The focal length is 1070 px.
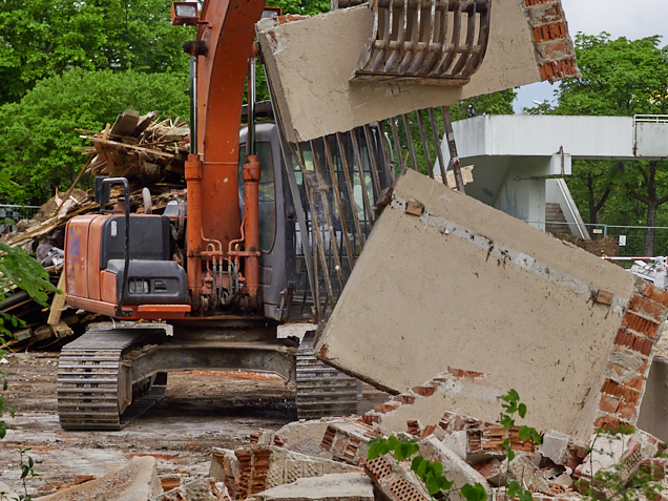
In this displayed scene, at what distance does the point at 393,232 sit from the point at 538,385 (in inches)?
53.3

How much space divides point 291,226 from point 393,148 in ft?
6.38

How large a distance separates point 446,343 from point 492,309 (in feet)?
1.20

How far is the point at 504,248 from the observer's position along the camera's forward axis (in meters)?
6.87

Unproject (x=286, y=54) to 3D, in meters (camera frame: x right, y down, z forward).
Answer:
(-0.30, -1.25, 6.87)

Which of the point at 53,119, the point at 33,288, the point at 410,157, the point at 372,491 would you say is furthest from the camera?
the point at 53,119

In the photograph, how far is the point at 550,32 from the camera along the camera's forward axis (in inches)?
283

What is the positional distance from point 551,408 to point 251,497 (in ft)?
7.43

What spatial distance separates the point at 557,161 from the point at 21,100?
55.4 ft

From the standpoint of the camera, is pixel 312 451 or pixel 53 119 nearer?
pixel 312 451

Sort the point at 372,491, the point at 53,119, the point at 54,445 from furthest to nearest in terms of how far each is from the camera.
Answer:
the point at 53,119 > the point at 54,445 > the point at 372,491

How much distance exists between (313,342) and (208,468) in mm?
2347

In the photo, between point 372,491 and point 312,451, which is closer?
point 372,491

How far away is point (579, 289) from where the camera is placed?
267 inches

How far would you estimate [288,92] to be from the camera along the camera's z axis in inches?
273

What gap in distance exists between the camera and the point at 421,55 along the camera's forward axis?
22.0ft

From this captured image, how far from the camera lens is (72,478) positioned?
7.18 m

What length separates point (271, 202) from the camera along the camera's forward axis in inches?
366

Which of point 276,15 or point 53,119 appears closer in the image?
point 276,15

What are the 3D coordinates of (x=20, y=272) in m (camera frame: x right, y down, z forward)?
(-0.84, 0.06, 2.99)

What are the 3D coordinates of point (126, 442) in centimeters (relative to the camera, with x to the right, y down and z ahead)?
(-168, 157, 899)

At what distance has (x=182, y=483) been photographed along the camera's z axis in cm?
583

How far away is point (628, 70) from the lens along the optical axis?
44.6 metres
